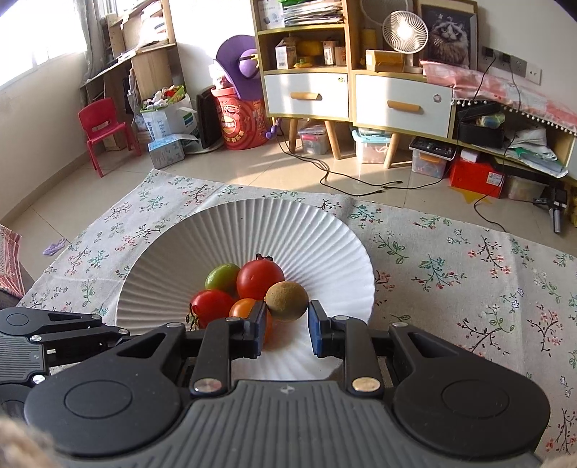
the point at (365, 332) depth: 87 millimeters
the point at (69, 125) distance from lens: 1560 millimeters
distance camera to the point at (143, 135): 1533 millimeters
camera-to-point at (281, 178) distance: 1045 millimeters
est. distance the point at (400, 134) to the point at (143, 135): 1577 millimeters
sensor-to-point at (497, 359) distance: 149 millimeters
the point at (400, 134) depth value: 916 millimeters
